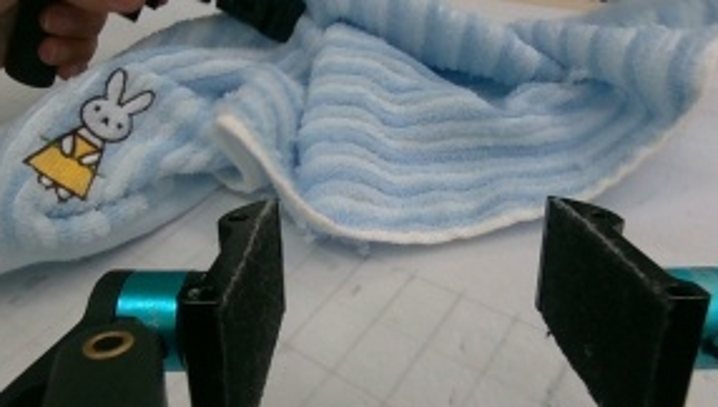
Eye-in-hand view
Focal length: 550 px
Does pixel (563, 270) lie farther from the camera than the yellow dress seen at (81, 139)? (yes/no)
No.
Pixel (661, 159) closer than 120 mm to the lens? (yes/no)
No.
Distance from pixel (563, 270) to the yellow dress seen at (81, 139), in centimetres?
Roughly 19.5 cm.
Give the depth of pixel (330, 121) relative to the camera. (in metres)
Roughly 0.239 m.
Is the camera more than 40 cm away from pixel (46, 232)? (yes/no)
No.
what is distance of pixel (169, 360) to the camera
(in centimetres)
Roughly 7.5 cm.
